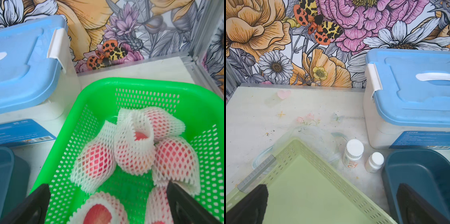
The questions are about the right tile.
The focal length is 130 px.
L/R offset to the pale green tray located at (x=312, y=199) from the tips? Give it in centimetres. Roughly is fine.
Roughly 5 centimetres to the left for the pale green tray located at (x=312, y=199).
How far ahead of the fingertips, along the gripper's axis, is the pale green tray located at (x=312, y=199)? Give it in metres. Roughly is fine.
Approx. 0.14 metres.
